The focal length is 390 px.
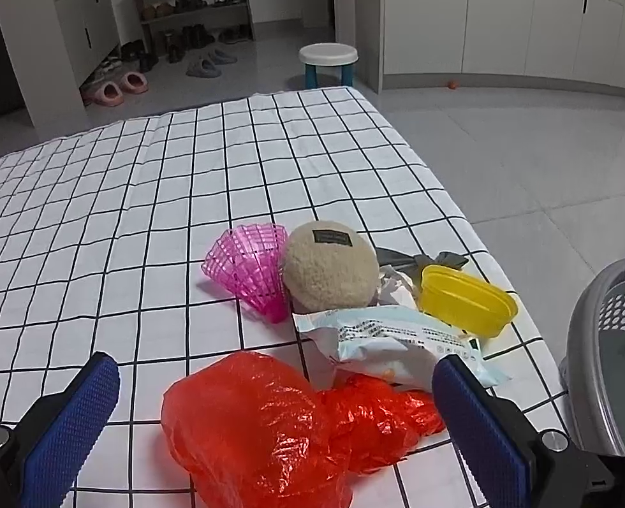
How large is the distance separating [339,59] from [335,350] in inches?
61.49

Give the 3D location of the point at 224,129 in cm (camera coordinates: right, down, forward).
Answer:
(-11.5, -16.5, 49.0)

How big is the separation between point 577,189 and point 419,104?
0.764m

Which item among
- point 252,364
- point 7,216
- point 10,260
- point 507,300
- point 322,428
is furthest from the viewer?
point 7,216

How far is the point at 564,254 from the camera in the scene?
3.015 feet

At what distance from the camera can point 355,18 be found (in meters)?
1.642

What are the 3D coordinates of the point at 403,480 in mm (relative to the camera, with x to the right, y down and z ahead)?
(54, 128, 192)

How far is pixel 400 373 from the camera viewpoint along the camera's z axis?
0.627 ft

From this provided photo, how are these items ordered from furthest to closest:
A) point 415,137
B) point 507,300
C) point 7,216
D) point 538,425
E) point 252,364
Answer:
point 415,137 > point 7,216 > point 507,300 > point 538,425 > point 252,364

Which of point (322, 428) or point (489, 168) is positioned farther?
point (489, 168)

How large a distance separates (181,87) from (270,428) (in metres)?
2.084

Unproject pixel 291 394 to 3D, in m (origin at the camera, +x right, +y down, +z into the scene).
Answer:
(-0.007, 0.053, 0.143)

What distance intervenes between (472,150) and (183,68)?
69.47 inches

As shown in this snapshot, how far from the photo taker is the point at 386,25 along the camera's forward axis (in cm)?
143.1

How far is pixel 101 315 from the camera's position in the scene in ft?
0.910

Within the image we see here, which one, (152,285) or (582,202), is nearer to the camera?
(152,285)

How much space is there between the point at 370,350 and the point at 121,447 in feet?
0.546

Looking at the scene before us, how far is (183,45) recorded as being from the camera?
7.836 ft

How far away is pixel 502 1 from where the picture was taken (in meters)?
1.390

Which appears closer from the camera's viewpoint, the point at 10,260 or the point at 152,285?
the point at 152,285

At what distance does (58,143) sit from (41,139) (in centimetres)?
153.1

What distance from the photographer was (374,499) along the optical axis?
0.606ft

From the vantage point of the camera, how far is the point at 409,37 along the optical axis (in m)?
1.481
